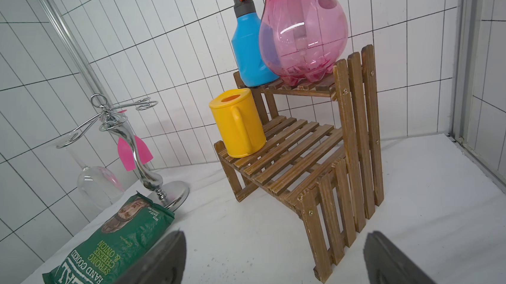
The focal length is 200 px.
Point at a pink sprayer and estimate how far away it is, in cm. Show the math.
Pixel: (304, 21)
Edge pixels: (262, 17), (345, 17)
Size in pixels = 345 - 262 = 83 px
Actual size ≈ 12.6 cm
Distance from the camera = focal length × actual size / size in pixels = 200 × 12.6 / 83 = 30.4 cm
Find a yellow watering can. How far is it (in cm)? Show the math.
Pixel: (233, 107)
Edge pixels: (227, 91), (251, 153)
Size in pixels = √((251 - 227)² + (153 - 91)²) = 66 px
Actual size ≈ 13.9 cm
Distance from the camera = focal length × actual size / size in pixels = 200 × 13.9 / 66 = 42.1 cm
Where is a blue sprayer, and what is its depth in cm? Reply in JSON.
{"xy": [257, 74], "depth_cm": 40.6}
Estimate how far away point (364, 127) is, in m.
0.331
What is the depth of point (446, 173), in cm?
43.8
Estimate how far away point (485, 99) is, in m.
0.468
